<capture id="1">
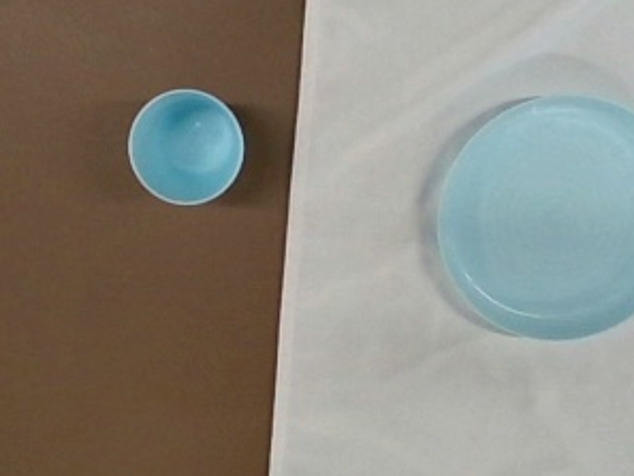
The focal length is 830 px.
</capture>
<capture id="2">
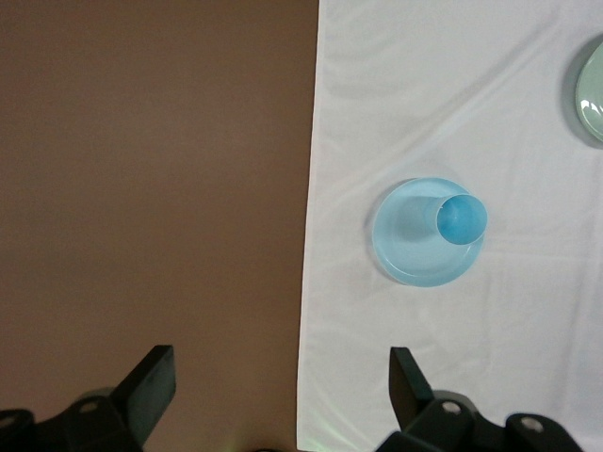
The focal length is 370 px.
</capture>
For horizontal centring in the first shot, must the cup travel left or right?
right
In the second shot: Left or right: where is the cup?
right
